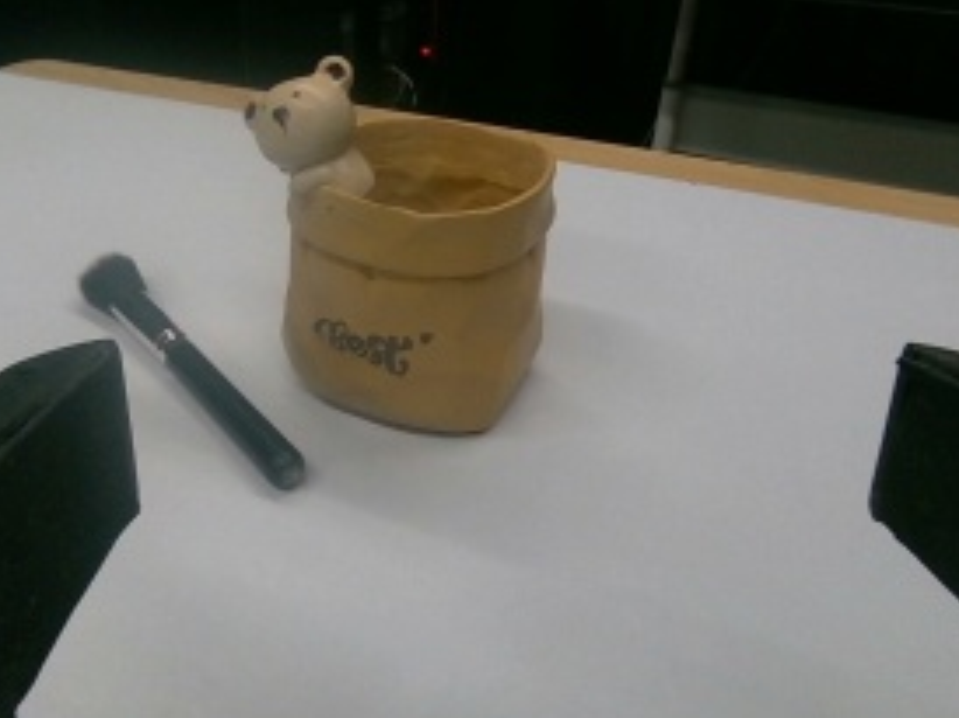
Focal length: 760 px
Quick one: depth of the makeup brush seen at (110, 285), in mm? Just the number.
289

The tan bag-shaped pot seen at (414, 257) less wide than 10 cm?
Yes.

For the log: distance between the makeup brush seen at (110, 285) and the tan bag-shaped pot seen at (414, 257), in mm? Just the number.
148

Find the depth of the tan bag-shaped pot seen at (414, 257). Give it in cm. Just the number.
20.0

